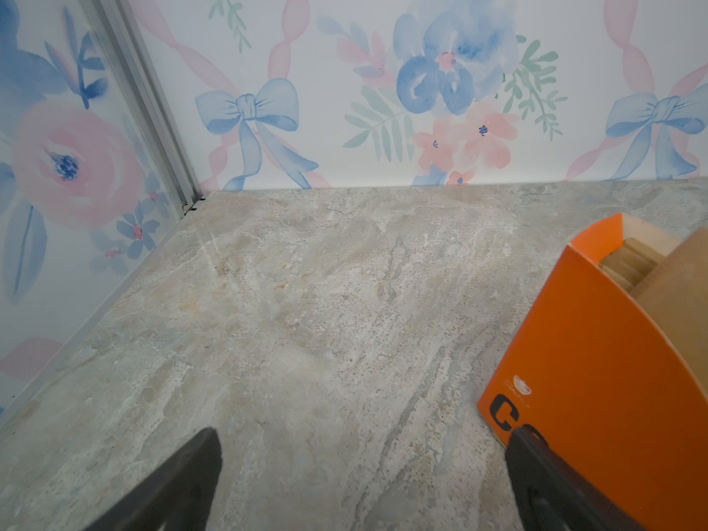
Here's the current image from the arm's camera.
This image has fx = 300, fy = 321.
Q: How far back is pixel 287,319 relative to the orange box at pixel 593,367, as seen by the camera?
[A] 748 millimeters [B] 437 millimeters [C] 149 millimeters [D] 255 millimeters
A: C
Q: How far into the scene is pixel 90,289, counting from the camera?
[A] 343 millimeters [B] 173 millimeters [C] 243 millimeters [D] 122 millimeters
A: A
Q: pixel 261,286 vs pixel 358,327, which is further away
[A] pixel 358,327 [B] pixel 261,286
A: B
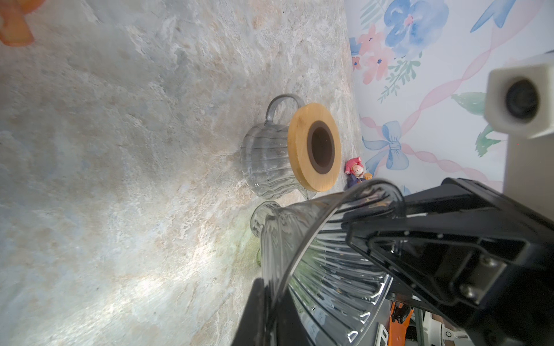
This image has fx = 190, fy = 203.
Q: How far back is pixel 324,69 relative to pixel 300,124, as seen by the camera?
[A] 99 millimeters [B] 158 millimeters [C] 252 millimeters
A: C
Q: How far into the scene is pixel 225,130, counting from the camera?
[A] 142 millimeters [B] 267 millimeters [C] 76 millimeters [D] 503 millimeters
A: B
Q: pixel 68,83 vs pixel 434,332, which is further away
[A] pixel 68,83 [B] pixel 434,332
A: B
